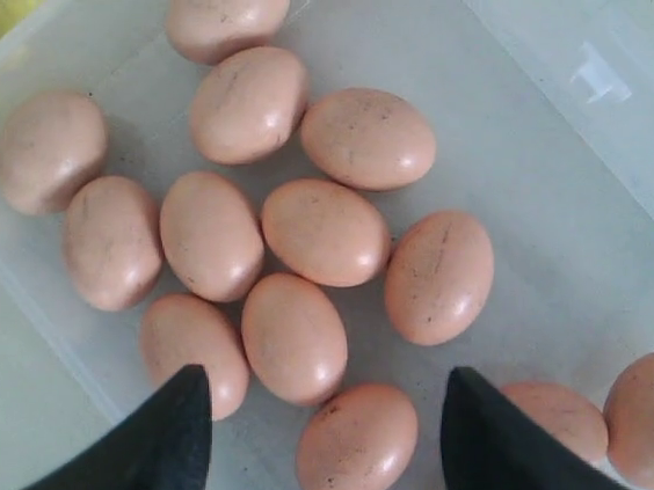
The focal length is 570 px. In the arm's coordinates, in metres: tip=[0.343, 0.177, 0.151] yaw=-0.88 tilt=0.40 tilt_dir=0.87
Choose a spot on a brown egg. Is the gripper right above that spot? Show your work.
Brown egg: at (52, 141)
Spot straight below the gripper: (347, 338)
Gap right in the picture ≈ -0.133 m
Gap up in the picture ≈ 0.084 m
Picture right, in the arm's axes = (cos(yaw), sin(yaw)) = (cos(-0.88), sin(-0.88)) = (0.637, -0.771)
Picture up, in the arm's axes = (-sin(yaw), cos(yaw)) = (0.771, 0.637)
Move = gap right × picture right + gap up × picture up = -0.133 × (0.637, -0.771) + 0.084 × (0.771, 0.637) = (-0.020, 0.156) m
Goal = tip + move = (0.343, 0.177) + (-0.020, 0.156) = (0.323, 0.333) m
Length of the move = √((-0.020)² + 0.156²) = 0.157 m
Lined up (within 0.02 m)? 0.157 ≥ 0.02, so no
